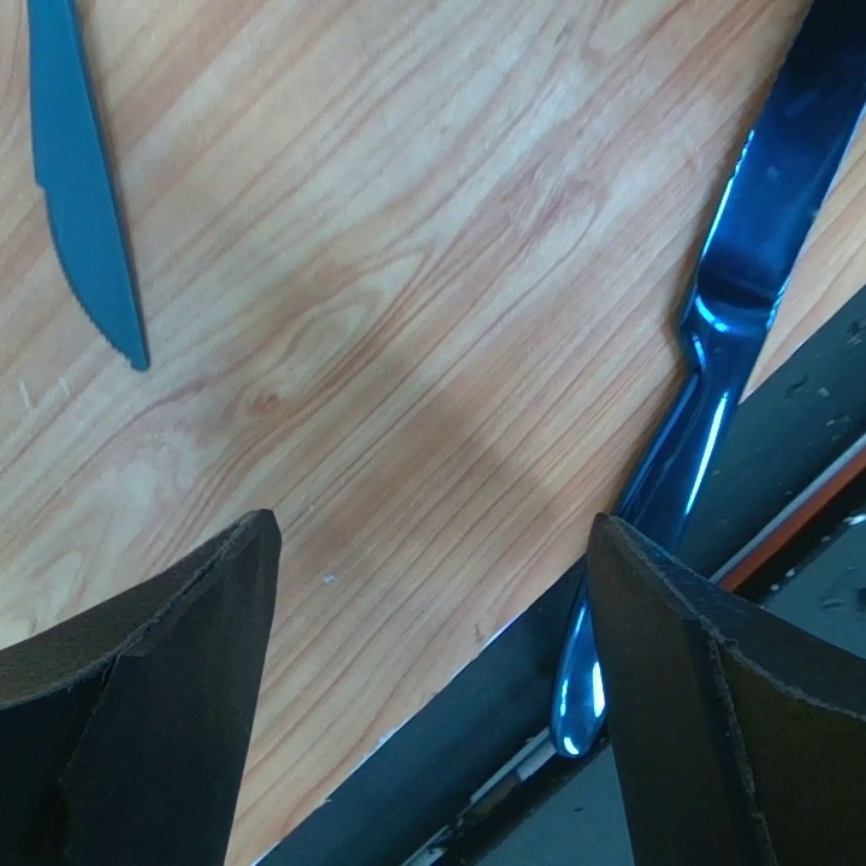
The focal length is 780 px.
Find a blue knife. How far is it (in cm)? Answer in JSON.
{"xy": [75, 176], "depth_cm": 14.3}
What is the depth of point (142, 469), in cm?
16.2
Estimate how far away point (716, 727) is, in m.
0.082
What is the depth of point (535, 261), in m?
0.157
